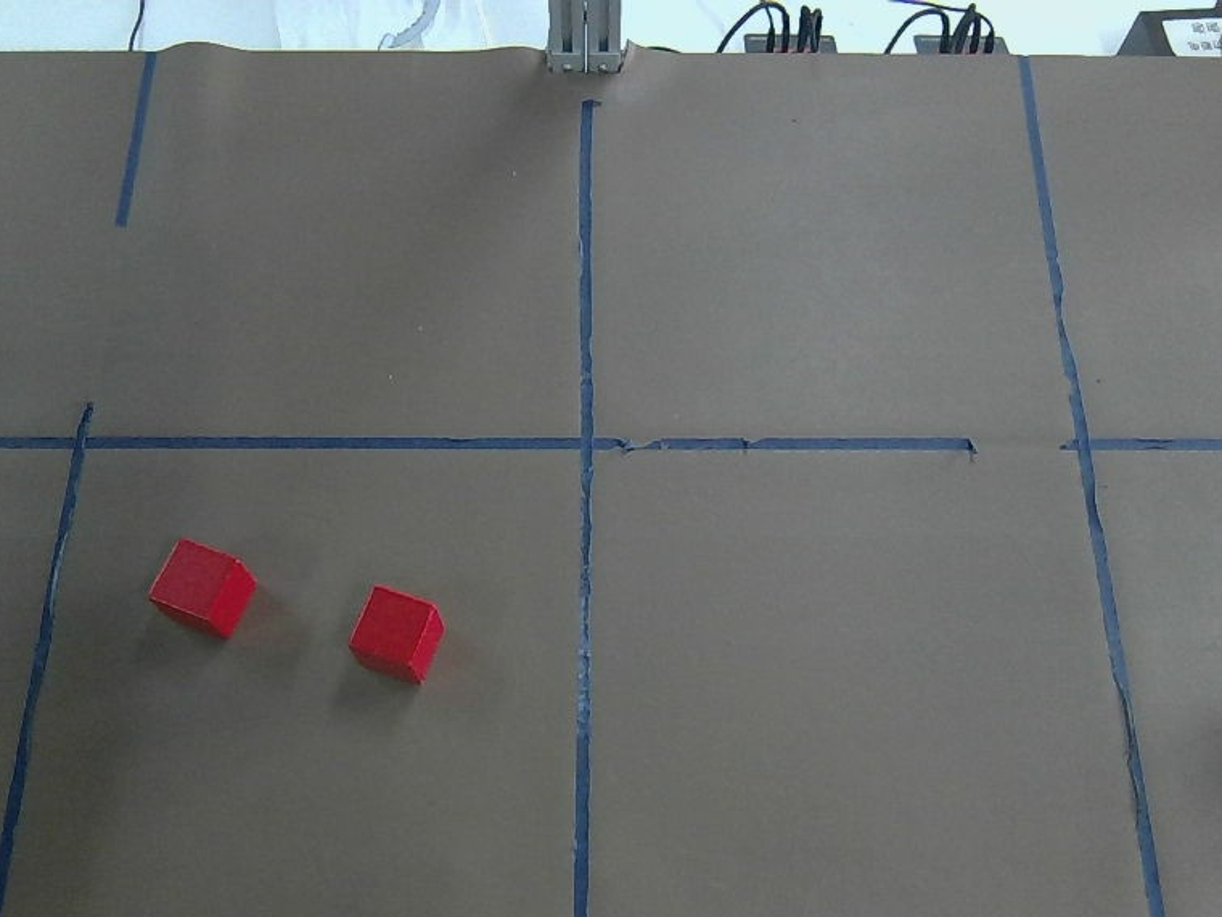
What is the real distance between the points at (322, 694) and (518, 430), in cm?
25.6
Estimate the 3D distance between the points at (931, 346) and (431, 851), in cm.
56.8
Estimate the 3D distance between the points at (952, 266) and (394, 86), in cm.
52.6
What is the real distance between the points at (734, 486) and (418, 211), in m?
0.37
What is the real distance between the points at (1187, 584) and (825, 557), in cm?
27.7
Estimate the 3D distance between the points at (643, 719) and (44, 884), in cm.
42.9
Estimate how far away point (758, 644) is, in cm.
84.0
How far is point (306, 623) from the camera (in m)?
0.84
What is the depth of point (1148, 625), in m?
0.85
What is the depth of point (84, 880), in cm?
77.4
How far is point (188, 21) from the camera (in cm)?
119.2
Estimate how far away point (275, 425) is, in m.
0.90
